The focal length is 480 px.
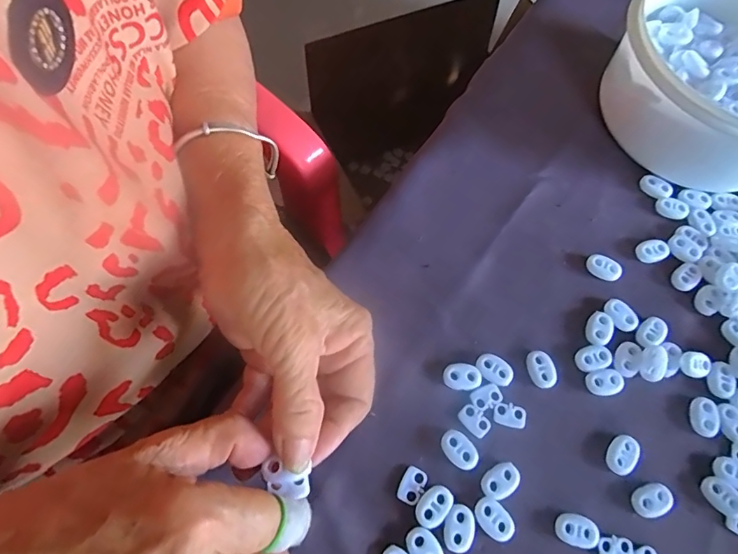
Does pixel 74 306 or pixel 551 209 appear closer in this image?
pixel 74 306

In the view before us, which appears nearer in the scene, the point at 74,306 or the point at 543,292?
the point at 74,306

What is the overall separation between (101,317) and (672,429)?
0.325m

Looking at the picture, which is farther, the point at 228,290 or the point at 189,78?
the point at 189,78

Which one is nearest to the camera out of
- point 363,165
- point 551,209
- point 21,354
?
point 21,354

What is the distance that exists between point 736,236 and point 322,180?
0.303 metres

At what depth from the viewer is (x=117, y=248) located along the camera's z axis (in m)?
0.215

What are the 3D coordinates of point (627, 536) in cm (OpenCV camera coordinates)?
(13.9, 13.9, 25.8)

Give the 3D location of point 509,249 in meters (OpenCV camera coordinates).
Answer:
(0.095, -0.019, 0.324)

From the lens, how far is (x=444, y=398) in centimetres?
28.3

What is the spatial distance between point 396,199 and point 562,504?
217mm

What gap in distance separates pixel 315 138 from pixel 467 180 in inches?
4.92

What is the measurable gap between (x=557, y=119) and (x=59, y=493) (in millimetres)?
388

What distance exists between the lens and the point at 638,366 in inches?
11.55

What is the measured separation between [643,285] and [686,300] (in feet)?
0.092

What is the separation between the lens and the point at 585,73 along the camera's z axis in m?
0.390

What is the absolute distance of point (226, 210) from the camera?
0.228 meters

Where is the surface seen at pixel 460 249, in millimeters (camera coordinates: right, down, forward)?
(62, -19, 323)

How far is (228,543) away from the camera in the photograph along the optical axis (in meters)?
0.174

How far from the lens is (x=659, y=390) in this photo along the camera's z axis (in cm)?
29.2

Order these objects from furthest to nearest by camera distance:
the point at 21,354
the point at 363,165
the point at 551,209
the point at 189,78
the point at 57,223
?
the point at 363,165, the point at 551,209, the point at 189,78, the point at 21,354, the point at 57,223

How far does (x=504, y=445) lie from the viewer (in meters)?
0.274

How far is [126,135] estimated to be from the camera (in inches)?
8.42
